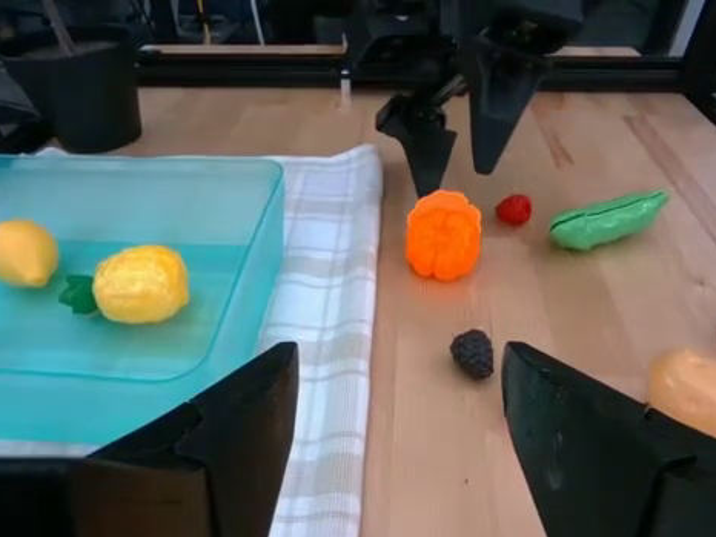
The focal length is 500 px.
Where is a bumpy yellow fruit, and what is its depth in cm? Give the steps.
Pixel: (143, 275)
Edges: (141, 246), (141, 322)
Apparent size = 322 - 246 = 76 px
True size ≈ 4.5 cm
Depth = focal length × true size / apparent size = 500 × 4.5 / 76 = 29.6 cm
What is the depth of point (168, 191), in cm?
35.4
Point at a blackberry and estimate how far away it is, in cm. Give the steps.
Pixel: (470, 347)
Edges: (471, 330), (471, 376)
Apparent size = 376 - 330 = 46 px
True size ≈ 2.5 cm
Depth = focal length × true size / apparent size = 500 × 2.5 / 46 = 27.2 cm
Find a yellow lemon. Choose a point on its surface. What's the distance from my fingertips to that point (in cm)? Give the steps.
Where the fingertips would meet: at (404, 368), depth ≈ 11.0 cm
Yellow lemon: at (20, 252), depth ≈ 31.5 cm
Forward = object depth - fingertip depth = 31.5 - 11.0 = 20.5 cm
Right of the fingertips ≈ -22.5 cm
Down from the fingertips ≈ -3.8 cm
Straight-line distance = √(forward² + right² + down²) = √(20.5² + (-22.5)² + (-3.8)²) = 30.7 cm
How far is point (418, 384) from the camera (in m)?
0.28
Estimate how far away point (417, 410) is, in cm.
26.4
